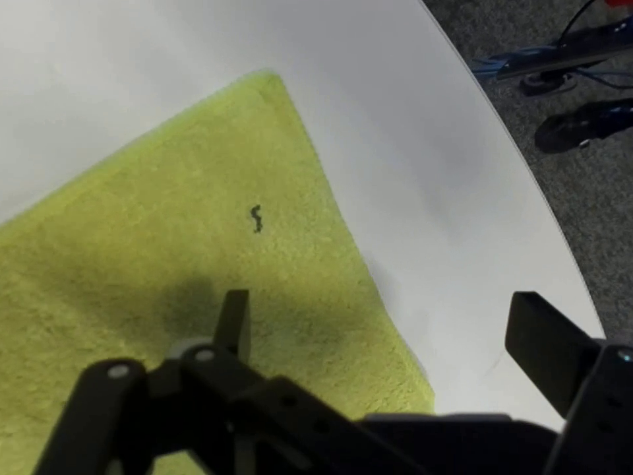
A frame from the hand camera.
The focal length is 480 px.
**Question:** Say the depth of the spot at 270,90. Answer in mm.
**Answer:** Approximately 173 mm.

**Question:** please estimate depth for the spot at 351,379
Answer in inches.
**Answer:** 8.1 in.

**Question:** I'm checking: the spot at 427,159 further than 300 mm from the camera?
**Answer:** no

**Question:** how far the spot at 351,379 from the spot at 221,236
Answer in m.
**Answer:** Estimated: 0.085 m.

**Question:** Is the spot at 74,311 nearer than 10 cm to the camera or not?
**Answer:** no

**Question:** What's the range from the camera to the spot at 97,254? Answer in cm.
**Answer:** The camera is 15.4 cm from the spot at 97,254.

